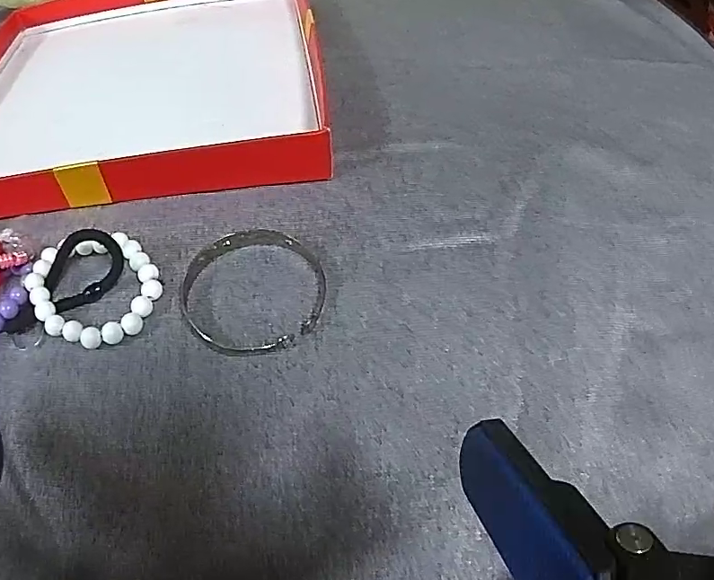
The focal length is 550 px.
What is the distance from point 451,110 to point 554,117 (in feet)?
0.232

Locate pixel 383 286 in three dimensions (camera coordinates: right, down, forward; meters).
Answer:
(0.012, -0.001, 0.244)

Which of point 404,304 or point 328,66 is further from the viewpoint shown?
point 328,66

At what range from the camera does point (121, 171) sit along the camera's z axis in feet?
0.823

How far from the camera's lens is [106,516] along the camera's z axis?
7.08 inches

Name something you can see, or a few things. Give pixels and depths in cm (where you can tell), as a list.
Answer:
- silver bangle (252, 292)
- shallow red box (129, 187): 26.0 cm

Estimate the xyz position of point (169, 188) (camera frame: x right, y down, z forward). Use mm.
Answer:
(-95, -52, 267)

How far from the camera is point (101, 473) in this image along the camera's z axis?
189 mm

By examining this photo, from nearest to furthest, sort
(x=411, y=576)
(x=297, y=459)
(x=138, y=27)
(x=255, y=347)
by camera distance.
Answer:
1. (x=411, y=576)
2. (x=297, y=459)
3. (x=255, y=347)
4. (x=138, y=27)

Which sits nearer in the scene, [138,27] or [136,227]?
[136,227]

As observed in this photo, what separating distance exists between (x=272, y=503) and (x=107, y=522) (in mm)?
63

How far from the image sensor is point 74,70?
1.168ft

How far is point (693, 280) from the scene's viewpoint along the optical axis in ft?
0.846

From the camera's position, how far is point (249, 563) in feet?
0.579

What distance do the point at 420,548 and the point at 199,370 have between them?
0.112m

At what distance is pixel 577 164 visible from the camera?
30.0 cm

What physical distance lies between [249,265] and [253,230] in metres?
0.021

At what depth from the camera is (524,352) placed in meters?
0.230
